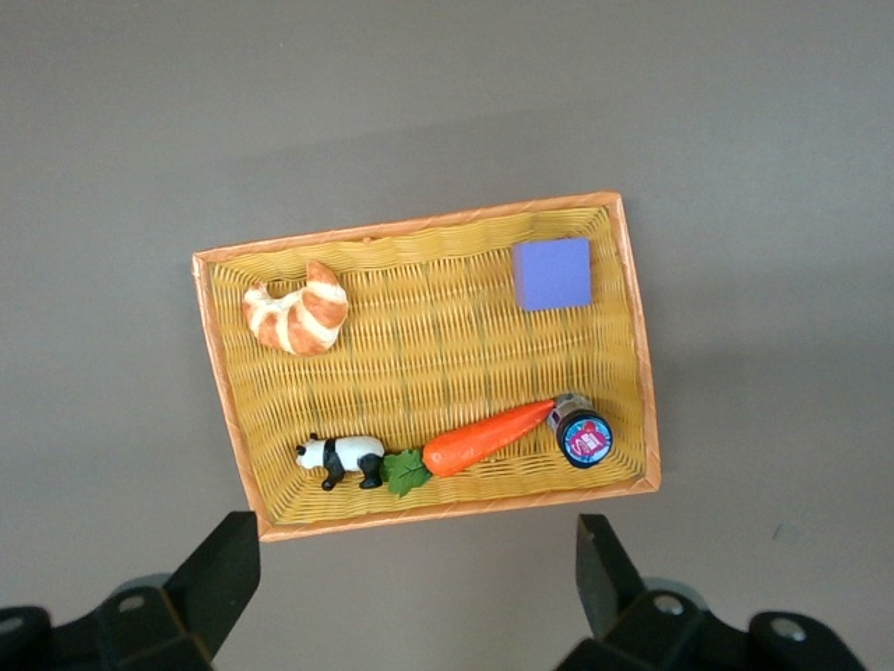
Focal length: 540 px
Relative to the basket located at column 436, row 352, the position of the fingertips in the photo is lower.
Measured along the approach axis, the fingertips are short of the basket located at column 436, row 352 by 39.4 centimeters.
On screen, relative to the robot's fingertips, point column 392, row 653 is lower.
